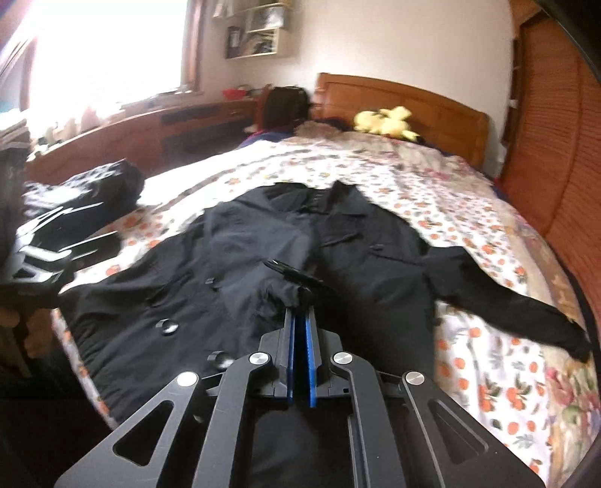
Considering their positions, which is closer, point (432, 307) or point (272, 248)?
point (432, 307)

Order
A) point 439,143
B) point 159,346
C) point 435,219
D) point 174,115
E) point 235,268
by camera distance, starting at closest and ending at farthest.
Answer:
point 159,346 < point 235,268 < point 435,219 < point 174,115 < point 439,143

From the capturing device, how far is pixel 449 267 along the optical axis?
340mm

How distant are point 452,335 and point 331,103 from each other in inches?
76.34

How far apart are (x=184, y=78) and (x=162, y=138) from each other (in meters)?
0.92

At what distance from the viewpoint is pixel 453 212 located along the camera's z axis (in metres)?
0.64

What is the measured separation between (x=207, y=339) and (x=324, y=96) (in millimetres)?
2028

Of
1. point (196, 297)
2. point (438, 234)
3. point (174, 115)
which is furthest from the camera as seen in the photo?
point (174, 115)

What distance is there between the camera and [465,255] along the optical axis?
0.35 meters

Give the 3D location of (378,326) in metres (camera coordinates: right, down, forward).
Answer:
(0.098, 0.090, 0.269)

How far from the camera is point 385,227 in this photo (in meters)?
0.47

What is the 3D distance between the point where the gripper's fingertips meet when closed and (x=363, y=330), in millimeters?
163

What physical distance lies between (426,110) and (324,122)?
84.0cm

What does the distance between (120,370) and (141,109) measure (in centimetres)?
175.2

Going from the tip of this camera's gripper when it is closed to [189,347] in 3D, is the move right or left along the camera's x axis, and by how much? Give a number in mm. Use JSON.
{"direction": "left", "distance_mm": 128}

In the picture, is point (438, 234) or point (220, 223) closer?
point (220, 223)

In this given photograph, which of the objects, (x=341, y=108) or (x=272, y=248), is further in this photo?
(x=341, y=108)

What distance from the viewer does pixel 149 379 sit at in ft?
0.59

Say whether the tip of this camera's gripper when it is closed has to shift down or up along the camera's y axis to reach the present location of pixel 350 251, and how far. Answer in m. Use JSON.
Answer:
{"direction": "up", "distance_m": 0.043}

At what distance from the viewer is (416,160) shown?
1.19 metres

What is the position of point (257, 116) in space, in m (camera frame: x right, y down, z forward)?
(-0.261, -0.848, 1.206)

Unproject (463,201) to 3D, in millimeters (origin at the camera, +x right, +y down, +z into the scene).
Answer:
(650, -215, 734)

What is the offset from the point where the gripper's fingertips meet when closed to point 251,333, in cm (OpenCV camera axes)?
(-5.6, 5.2, 11.7)

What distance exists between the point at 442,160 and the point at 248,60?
2081mm

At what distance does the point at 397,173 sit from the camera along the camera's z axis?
34.45 inches

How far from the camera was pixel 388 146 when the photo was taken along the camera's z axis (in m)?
1.30

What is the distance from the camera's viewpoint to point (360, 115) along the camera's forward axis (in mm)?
1456
